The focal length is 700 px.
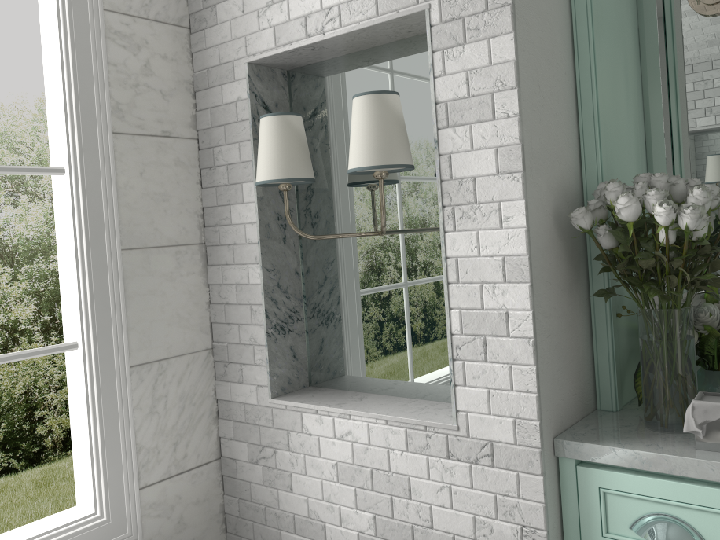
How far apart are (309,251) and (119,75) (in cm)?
83

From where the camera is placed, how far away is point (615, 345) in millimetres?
1939

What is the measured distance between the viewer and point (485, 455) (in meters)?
1.80

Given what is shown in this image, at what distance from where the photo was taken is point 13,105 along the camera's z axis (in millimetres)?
6942

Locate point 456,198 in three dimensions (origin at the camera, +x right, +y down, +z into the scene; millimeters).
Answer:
(247, -184, 1778)

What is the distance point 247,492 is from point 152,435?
39cm

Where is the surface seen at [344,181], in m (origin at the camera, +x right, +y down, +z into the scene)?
(-0.05, -0.29, 2.24)

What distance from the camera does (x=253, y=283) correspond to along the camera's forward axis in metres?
2.29

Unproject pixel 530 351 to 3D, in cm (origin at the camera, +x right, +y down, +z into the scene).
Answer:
(41, 20, 169)

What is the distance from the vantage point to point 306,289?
2390 millimetres

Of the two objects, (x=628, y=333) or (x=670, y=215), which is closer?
(x=670, y=215)

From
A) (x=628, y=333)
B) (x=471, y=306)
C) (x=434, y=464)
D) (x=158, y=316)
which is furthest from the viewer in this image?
(x=158, y=316)

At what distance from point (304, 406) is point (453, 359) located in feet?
1.89

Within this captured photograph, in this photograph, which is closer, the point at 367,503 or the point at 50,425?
the point at 367,503

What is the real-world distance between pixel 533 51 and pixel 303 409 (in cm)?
125

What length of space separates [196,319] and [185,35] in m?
0.98

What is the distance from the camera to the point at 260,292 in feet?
7.44

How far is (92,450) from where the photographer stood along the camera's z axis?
2.10 m

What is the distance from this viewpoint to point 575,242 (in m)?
1.90

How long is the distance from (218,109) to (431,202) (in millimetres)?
818

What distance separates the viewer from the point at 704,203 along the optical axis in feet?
5.22

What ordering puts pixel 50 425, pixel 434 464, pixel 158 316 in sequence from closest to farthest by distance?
pixel 434 464 → pixel 158 316 → pixel 50 425

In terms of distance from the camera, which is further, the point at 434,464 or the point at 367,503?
the point at 367,503
